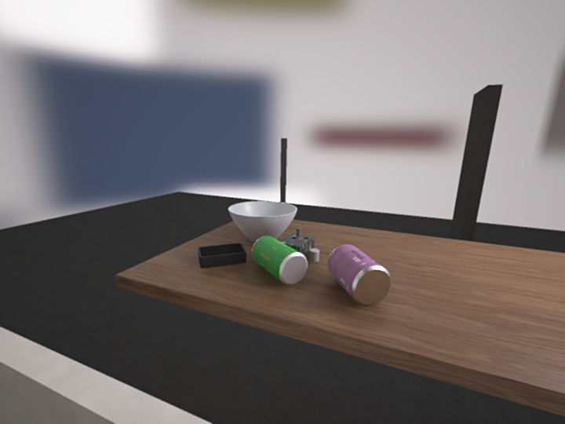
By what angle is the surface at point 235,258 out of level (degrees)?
approximately 90 degrees
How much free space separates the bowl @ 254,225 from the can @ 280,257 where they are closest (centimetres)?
approximately 6.9 centimetres
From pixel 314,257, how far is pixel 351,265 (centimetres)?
approximately 16.9 centimetres
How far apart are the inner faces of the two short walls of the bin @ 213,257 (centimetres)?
approximately 9.7 centimetres
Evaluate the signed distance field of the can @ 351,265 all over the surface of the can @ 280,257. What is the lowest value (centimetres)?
approximately 4.1 centimetres
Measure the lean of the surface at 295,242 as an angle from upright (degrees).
approximately 87 degrees
